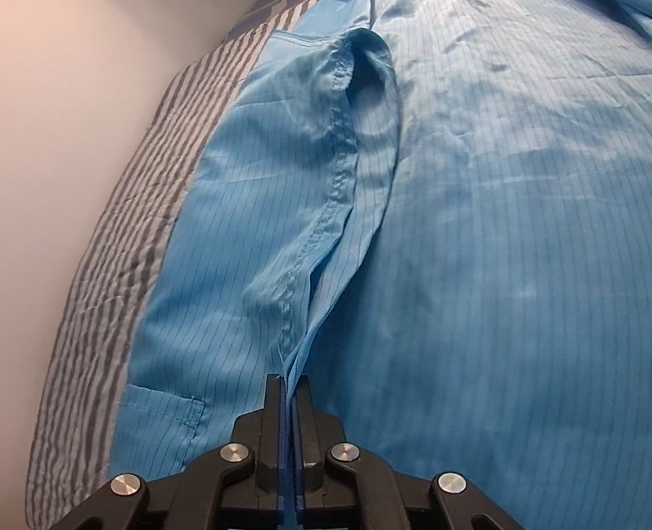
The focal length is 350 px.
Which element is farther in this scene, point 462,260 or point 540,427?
point 462,260

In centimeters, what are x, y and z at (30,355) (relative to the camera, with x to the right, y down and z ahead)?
(-34.6, 10.2, 29.2)

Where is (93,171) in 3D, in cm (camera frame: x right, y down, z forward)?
(-30.1, -13.2, 37.6)

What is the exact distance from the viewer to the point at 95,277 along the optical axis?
32.9 cm

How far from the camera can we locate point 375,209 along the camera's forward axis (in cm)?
15.3

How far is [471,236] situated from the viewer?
128 mm

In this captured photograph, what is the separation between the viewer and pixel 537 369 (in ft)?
0.317

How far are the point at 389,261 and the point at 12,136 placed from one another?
447mm

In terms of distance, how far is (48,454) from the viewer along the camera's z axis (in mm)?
236

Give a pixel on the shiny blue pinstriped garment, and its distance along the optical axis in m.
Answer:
(503, 239), 0.122 m

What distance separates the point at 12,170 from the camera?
10.88 inches

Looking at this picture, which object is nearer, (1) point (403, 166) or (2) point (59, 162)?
(1) point (403, 166)

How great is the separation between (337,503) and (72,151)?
0.478m

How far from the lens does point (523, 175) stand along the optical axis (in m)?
0.128

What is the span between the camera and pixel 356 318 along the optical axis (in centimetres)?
13.6

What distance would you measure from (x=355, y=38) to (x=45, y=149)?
383 mm

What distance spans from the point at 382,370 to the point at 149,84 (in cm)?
54.0

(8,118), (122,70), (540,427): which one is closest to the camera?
(540,427)
